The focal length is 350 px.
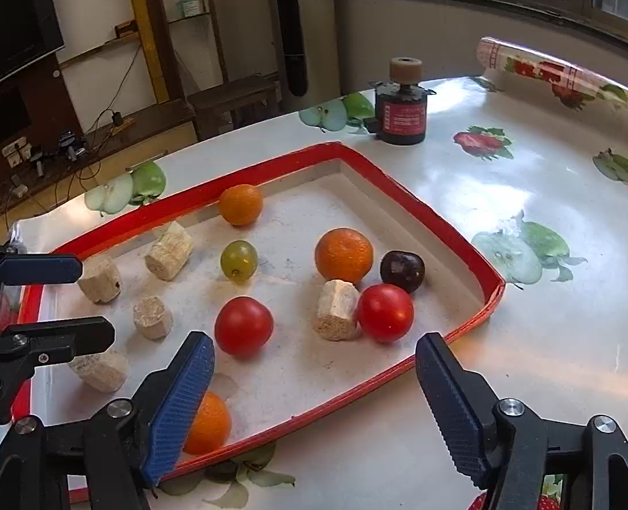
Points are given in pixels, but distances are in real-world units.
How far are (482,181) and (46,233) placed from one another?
0.437 metres

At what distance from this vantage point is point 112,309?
0.228 metres

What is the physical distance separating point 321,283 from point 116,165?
1689 mm

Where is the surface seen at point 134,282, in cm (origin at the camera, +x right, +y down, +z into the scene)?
(-13.8, 2.2, 24.6)

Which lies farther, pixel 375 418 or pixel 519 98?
pixel 519 98

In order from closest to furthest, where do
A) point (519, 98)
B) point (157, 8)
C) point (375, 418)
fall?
point (375, 418) < point (519, 98) < point (157, 8)

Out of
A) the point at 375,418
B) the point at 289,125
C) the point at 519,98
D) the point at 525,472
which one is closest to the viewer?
the point at 525,472

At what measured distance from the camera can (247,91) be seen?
144.4 cm

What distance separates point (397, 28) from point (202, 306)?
1797mm

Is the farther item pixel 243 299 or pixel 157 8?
pixel 157 8

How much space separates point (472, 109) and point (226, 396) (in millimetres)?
457

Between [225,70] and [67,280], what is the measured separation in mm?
1980

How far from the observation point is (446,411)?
0.285 feet

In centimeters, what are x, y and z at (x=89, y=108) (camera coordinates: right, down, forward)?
(-131.8, -84.6, 163.0)

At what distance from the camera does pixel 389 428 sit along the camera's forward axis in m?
0.162

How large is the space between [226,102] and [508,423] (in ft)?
5.136

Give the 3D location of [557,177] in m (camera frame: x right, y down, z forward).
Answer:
(0.256, -0.079, 0.300)

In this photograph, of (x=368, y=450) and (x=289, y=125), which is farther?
(x=289, y=125)

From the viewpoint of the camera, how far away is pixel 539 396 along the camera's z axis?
0.517ft

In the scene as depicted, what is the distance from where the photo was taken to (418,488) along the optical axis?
0.137 metres

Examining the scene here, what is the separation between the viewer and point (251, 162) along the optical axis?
352mm

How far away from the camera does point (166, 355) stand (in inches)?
7.85

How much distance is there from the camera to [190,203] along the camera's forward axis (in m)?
0.282
